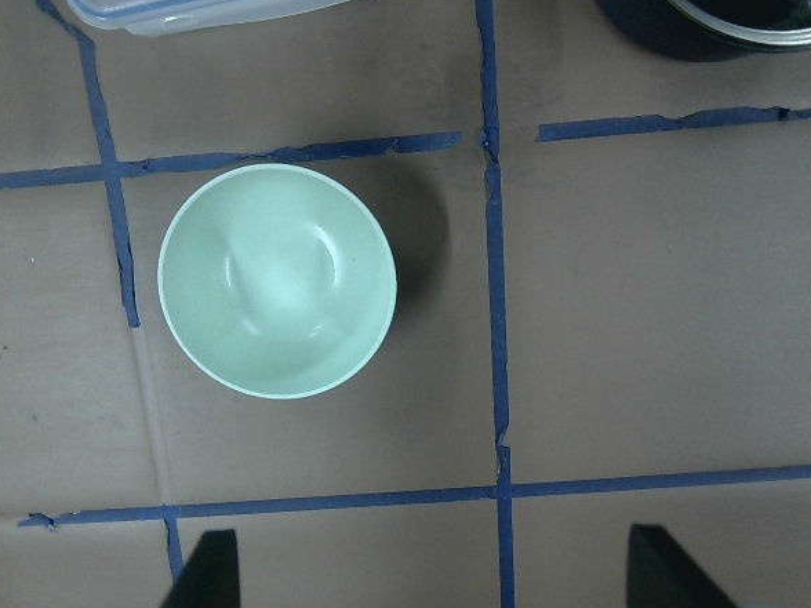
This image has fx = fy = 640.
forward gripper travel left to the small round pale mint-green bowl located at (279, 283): 25.4cm
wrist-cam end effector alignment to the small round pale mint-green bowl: left 7.9cm; up 5.3cm
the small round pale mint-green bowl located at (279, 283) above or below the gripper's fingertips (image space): above
